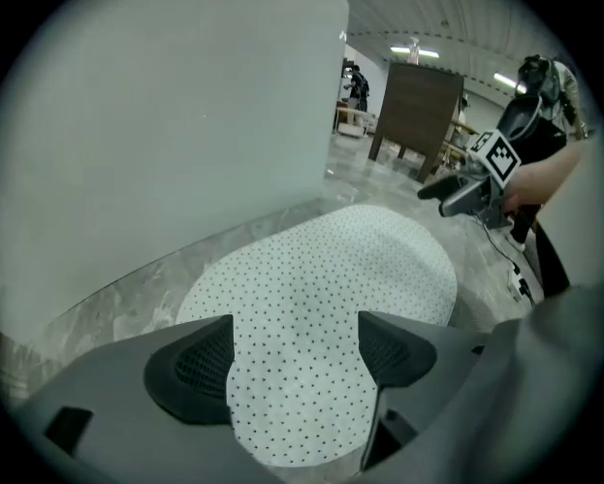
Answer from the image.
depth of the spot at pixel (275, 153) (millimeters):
284
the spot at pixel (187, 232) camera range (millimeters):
258
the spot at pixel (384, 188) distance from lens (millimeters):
600
